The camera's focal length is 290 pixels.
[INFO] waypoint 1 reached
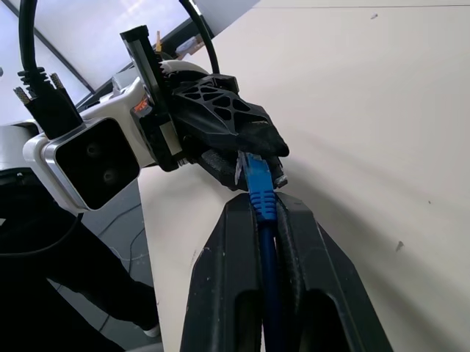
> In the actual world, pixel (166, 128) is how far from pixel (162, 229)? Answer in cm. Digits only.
15.7
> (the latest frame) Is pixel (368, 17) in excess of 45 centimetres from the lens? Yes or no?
no
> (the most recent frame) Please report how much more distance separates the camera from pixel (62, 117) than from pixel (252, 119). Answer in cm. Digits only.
3.5
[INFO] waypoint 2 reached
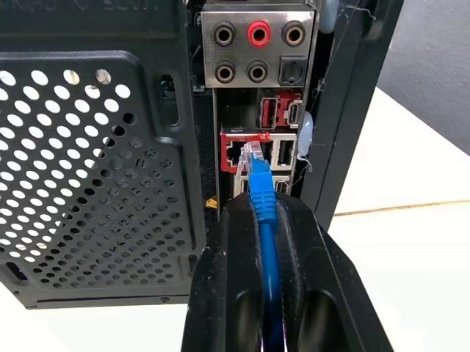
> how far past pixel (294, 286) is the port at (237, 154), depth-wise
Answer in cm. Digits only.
6.6
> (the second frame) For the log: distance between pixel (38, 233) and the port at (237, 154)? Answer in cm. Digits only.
10.9
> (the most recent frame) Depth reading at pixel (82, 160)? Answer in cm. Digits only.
11.9
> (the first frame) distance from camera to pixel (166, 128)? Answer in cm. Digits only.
15.8
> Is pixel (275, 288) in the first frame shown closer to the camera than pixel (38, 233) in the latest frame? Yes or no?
yes
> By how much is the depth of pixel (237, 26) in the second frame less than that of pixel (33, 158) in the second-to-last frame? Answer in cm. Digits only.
5.3
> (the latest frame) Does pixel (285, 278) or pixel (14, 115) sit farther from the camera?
pixel (14, 115)
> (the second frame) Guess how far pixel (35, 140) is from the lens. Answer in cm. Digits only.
11.2
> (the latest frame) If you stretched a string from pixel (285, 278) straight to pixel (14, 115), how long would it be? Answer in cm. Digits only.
11.0
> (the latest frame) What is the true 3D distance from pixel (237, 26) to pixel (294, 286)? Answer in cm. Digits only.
8.0
